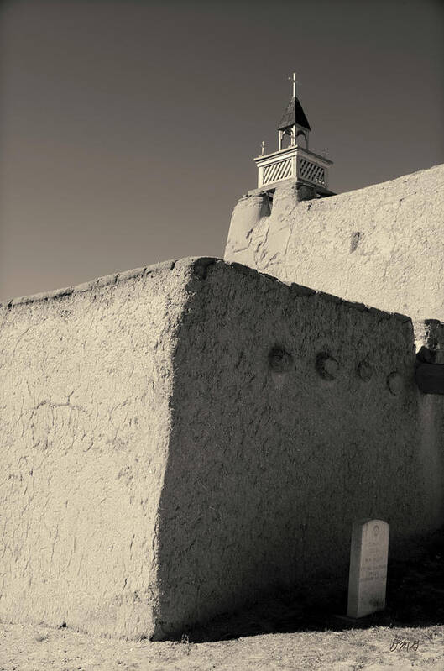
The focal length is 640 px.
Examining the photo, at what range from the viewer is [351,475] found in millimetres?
5488

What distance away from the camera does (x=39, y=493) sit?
4.75m

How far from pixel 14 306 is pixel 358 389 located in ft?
9.91

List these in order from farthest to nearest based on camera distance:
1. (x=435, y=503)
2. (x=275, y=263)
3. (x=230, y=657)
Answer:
1. (x=275, y=263)
2. (x=435, y=503)
3. (x=230, y=657)

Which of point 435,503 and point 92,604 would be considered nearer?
point 92,604

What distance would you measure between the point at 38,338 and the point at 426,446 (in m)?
4.04

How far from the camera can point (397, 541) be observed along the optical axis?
605 centimetres

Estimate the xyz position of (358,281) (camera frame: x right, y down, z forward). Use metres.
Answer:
(1.72, -0.67, 8.04)

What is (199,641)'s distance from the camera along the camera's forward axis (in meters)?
3.87

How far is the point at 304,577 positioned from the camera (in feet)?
16.2

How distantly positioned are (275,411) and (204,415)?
740 mm

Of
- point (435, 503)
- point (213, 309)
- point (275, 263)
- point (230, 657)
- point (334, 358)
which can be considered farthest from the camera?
point (275, 263)

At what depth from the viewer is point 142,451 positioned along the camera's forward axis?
412 centimetres

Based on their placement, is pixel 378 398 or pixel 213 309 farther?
pixel 378 398

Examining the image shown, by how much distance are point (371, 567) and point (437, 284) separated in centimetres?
384

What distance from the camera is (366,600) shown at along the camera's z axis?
4.42 m

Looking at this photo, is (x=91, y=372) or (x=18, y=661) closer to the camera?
(x=18, y=661)

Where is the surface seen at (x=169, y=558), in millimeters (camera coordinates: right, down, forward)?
(-324, 1364, 3930)

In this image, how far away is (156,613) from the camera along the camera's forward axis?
385cm

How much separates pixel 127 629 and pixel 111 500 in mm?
795

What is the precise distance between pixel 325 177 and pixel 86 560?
7.73 meters

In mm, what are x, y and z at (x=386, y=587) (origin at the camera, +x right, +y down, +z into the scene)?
(1291, 1975, 5027)

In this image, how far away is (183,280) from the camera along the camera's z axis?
420cm
